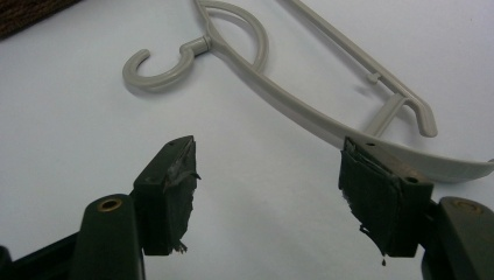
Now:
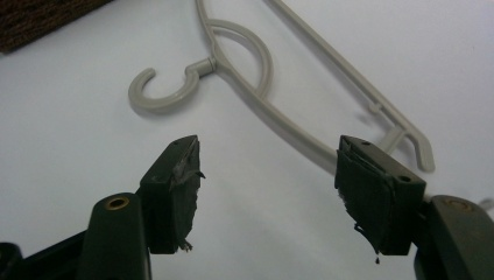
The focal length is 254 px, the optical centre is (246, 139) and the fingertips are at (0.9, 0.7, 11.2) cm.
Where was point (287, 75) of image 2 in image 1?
[283, 51]
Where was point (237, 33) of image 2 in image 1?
[231, 13]
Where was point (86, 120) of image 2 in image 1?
[80, 101]
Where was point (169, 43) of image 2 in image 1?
[163, 25]
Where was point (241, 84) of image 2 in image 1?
[237, 61]
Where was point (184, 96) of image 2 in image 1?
[179, 73]
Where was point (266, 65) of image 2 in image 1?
[261, 42]
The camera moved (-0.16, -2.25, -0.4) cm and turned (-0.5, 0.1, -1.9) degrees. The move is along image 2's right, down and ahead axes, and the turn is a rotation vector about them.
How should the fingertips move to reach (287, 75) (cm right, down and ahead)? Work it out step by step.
In image 1: (283, 51)
Lens distortion: small
Without the rotation = (283, 51) rotated by (0.5, -0.1, 1.9) degrees = (286, 50)
Parallax in y = 50 - 75 = -25 px
Pixels from centre = 50 - 139 = -89 px
Depth = (focal length * move down - pixels from centre * move ahead) / parallax = (254 * (-2.25) - (-89) * (-0.4)) / (-25) = (-571.5 - 35.6) / (-25) = -607.1 / (-25) = 24.3 cm
Right of the camera = (x - centre x) * depth / focal length = (287 - 246) * 24.3 / 254 = 3.9 cm
Down from the camera = (y - centre y) * depth / focal length = (75 - 139) * 24.3 / 254 = -6.1 cm
From the fingertips = (right, down, depth) - fingertips = (3.9, -6.1, 24.3) - (0.9, 0.7, 11.2) = (3.0, -6.8, 13.1) cm
Between the fingers? no
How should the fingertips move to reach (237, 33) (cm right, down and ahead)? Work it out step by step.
In image 1: (231, 13)
Lens distortion: small
Without the rotation = (231, 13) rotated by (0.5, -0.1, 1.9) degrees = (235, 10)
Parallax in y = 10 - 33 = -23 px
Pixels from centre = 10 - 139 = -129 px
Depth = (focal length * move down - pixels from centre * move ahead) / parallax = (254 * (-2.25) - (-129) * (-0.4)) / (-23) = (-571.5 - 51.6) / (-23) = -623.1 / (-23) = 27.1 cm
Right of the camera = (x - centre x) * depth / focal length = (237 - 246) * 27.1 / 254 = -1.0 cm
Down from the camera = (y - centre y) * depth / focal length = (33 - 139) * 27.1 / 254 = -11.3 cm
From the fingertips = (right, down, depth) - fingertips = (-1.0, -11.3, 27.1) - (0.9, 0.7, 11.2) = (-1.9, -12.0, 15.9) cm
Between the fingers? no
